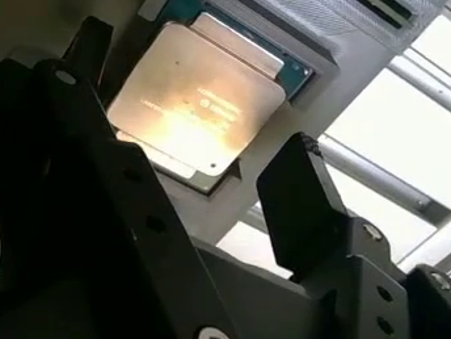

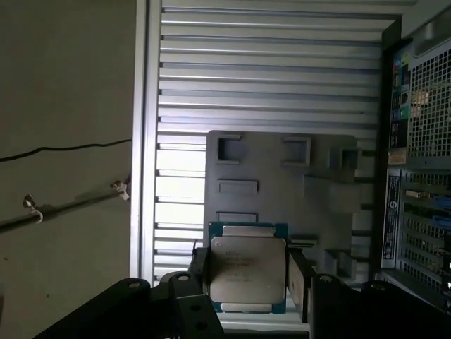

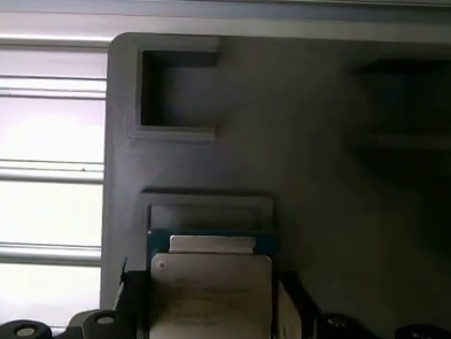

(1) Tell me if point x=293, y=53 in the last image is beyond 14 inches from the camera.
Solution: no
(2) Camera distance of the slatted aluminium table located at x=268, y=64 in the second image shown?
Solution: approx. 16.0 inches
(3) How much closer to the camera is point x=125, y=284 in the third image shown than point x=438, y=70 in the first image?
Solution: 0.9 inches
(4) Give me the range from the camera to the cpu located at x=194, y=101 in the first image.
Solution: approx. 5.8 inches
